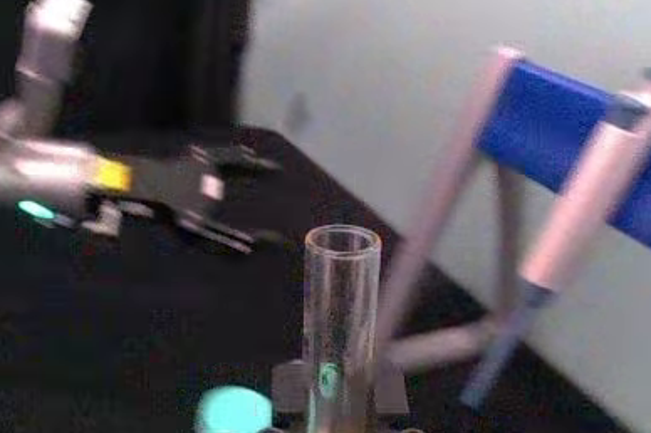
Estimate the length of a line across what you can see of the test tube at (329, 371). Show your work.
Real size: about 1.4 cm
Edges: (305, 370), (372, 373)
Size in pixels = sqrt((372 - 305)^2 + (373 - 370)^2) = 67 px
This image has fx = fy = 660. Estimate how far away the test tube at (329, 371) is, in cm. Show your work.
Depth = focal length * real size / size in pixels = 660 * 1.4 / 67 = 13.8 cm
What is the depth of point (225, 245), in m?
0.49
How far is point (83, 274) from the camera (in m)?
0.61
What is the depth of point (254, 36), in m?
1.09
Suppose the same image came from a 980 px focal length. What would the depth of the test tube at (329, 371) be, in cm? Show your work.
Depth = focal length * real size / size in pixels = 980 * 1.4 / 67 = 20.5 cm
